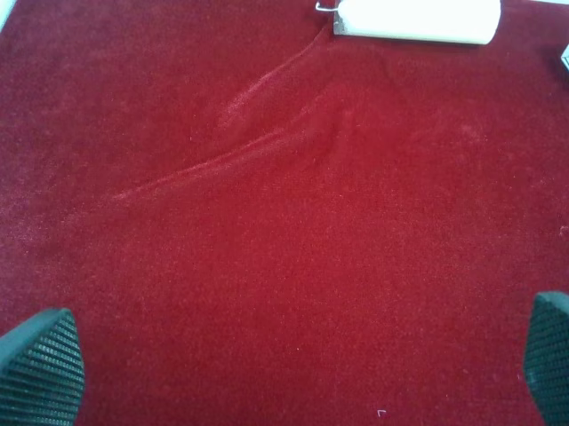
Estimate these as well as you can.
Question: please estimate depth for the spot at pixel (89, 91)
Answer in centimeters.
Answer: about 47.8 cm

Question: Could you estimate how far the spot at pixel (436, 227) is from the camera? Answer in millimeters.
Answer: about 430 mm

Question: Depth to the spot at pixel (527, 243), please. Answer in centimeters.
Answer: about 42.9 cm

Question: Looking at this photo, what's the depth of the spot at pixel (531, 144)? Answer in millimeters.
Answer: about 489 mm

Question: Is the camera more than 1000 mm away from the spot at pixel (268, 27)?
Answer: no

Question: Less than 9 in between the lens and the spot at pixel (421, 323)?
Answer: no

